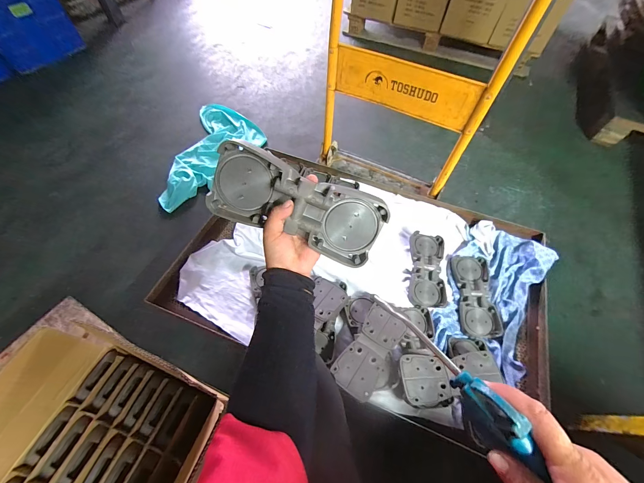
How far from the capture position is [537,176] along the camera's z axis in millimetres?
1239

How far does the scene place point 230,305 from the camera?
2.660 feet

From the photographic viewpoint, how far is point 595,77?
1.588 m

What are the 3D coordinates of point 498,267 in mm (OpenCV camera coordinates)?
(550, 82, 859)

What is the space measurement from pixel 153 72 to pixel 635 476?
8.002 feet

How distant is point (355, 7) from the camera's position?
1783mm

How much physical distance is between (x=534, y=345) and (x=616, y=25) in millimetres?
2306

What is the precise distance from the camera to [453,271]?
852 mm

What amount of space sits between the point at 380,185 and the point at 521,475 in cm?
89.2

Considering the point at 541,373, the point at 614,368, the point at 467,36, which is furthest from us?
the point at 467,36

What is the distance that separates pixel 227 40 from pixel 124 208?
145.6 centimetres

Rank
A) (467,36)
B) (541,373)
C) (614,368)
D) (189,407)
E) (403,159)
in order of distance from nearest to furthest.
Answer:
1. (189,407)
2. (541,373)
3. (614,368)
4. (403,159)
5. (467,36)

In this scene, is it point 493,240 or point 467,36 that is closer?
point 493,240

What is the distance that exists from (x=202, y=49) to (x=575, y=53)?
2462 millimetres

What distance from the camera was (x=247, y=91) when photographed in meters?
1.582

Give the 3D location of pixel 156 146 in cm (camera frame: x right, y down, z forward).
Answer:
(-78.2, -45.0, 130.6)

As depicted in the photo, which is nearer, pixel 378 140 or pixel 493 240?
pixel 493 240

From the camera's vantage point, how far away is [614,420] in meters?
0.625

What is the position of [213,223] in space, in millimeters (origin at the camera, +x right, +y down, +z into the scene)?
(-350, -58, 893)

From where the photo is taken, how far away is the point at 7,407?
467 mm

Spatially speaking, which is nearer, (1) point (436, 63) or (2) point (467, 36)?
(2) point (467, 36)

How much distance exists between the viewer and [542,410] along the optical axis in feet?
0.636

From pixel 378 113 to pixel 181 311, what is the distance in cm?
126.4
